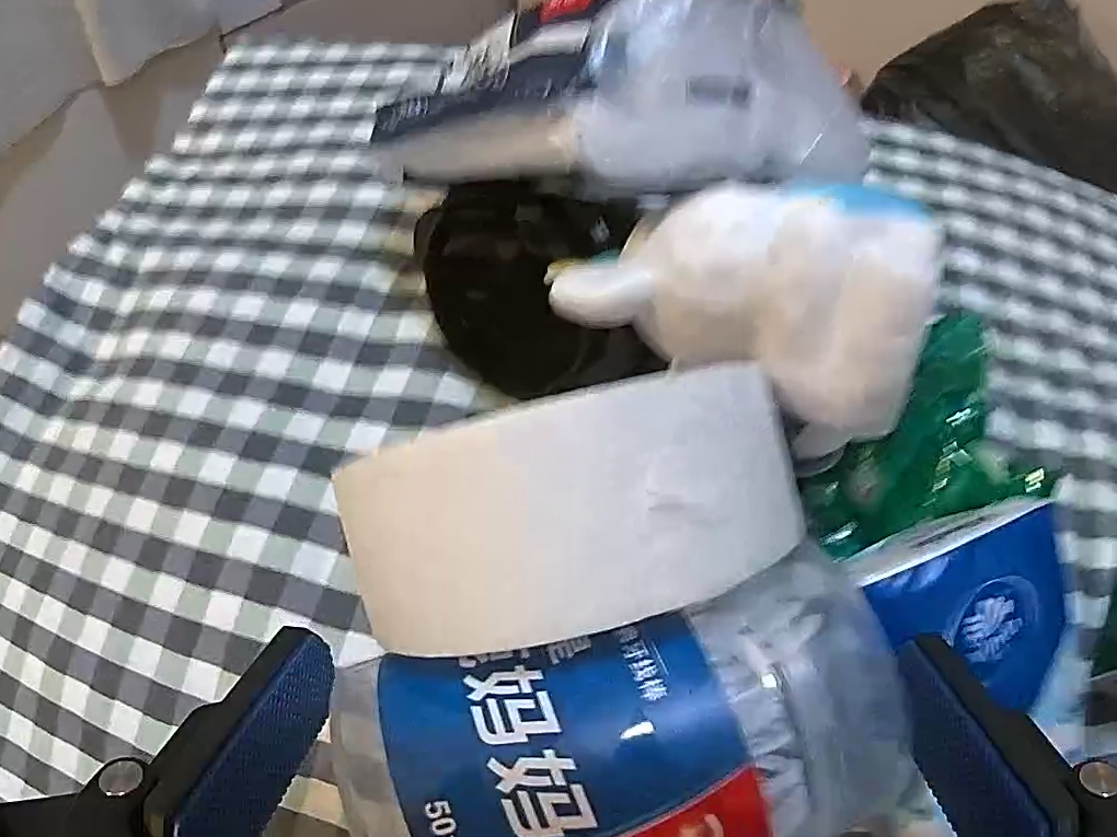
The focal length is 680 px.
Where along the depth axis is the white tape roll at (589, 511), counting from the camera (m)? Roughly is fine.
0.08 meters

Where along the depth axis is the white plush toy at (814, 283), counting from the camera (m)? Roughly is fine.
0.10 meters

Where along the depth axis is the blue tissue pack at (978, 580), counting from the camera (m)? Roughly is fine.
0.11 meters

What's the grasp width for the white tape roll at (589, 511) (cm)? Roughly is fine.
3 centimeters

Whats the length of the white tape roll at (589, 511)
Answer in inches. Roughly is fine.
3 inches

